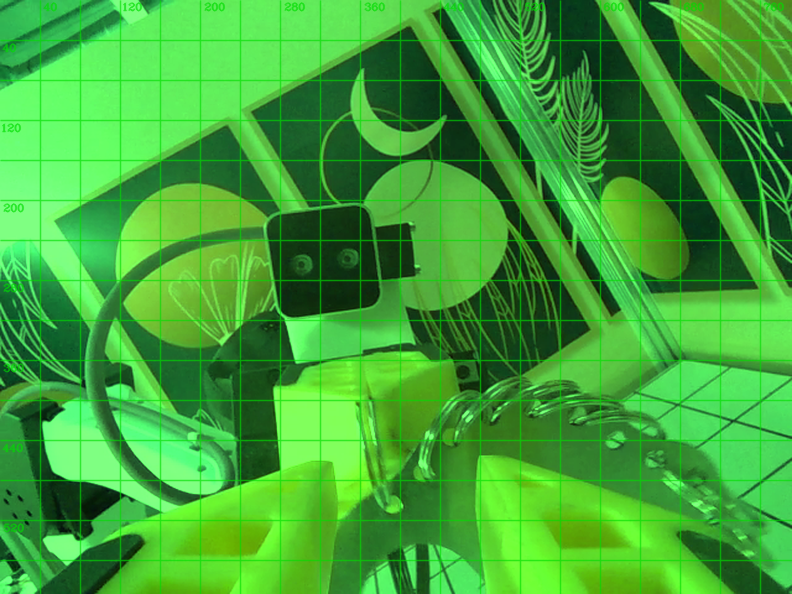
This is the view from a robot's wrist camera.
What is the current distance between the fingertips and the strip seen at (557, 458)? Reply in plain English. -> Roughly 0.039 m.
